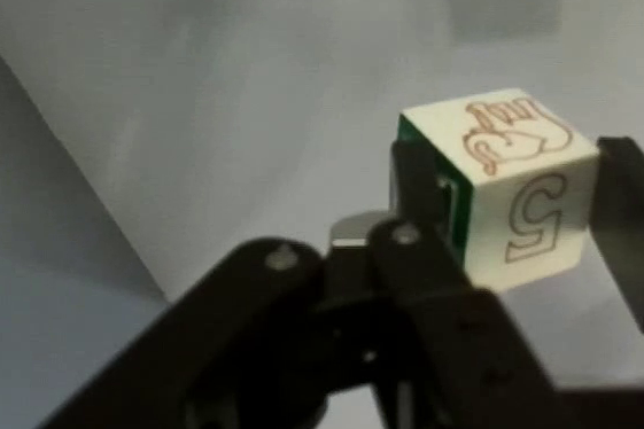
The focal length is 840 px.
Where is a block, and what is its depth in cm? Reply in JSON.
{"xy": [516, 161], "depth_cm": 15.1}
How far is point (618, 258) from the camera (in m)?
0.15
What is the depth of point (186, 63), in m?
0.31
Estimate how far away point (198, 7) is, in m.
0.30
